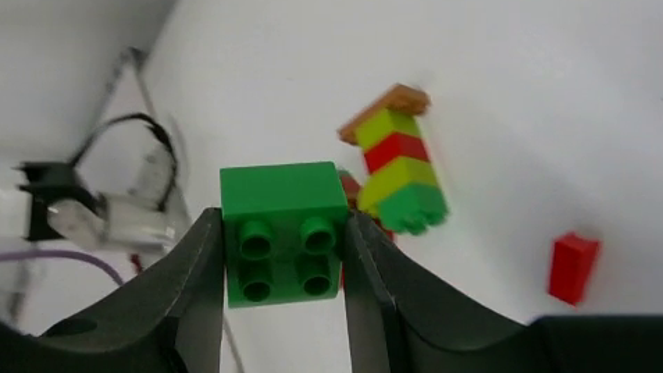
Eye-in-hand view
### If I stand where the camera is, which way do I move my hand to go from the green lego @ <284, 212> to the green brick @ <384, 121>, left or right?
right

### Scanning the photo from left to right, which object comes up first: the yellow-green brick @ <405, 170> or the green lego @ <284, 212>?
the green lego

### If the gripper ignored the item closer to the image's top edge, which of the green brick @ <384, 121> or the red lego @ <574, 254> would it pick?
the red lego

### If the image were flipped horizontally, which would be further left, the red lego @ <574, 254> or the yellow-green brick @ <405, 170>?
the red lego

